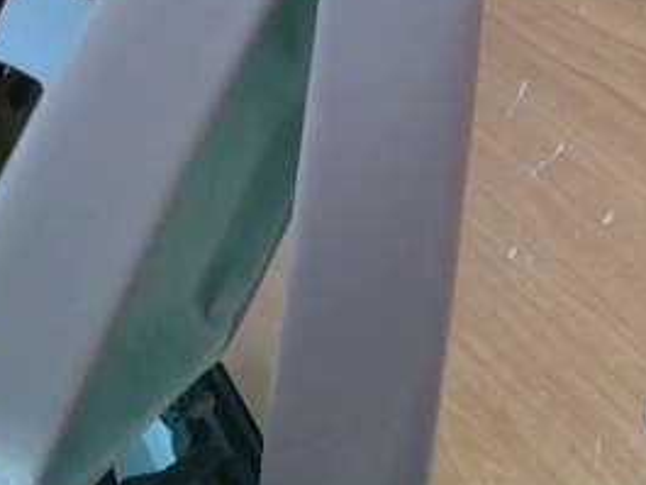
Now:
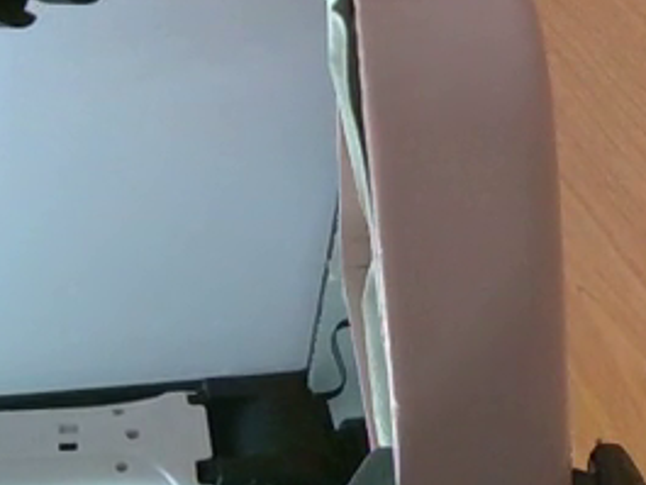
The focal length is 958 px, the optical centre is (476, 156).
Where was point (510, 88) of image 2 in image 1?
moved
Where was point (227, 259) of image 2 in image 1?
out of view
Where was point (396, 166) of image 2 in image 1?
moved
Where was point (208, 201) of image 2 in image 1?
out of view
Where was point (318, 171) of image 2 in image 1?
hidden
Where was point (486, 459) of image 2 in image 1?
moved
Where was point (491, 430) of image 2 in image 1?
moved
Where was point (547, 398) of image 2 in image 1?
moved
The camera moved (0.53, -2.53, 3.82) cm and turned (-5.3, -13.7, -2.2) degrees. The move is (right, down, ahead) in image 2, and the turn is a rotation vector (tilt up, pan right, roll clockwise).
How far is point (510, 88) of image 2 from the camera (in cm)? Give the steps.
In image 1: it moved, so can't triangulate
Estimated depth ≈ 7.6 cm
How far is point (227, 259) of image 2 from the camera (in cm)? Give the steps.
In image 1: out of view, so can't triangulate
Estimated depth ≈ 81.1 cm
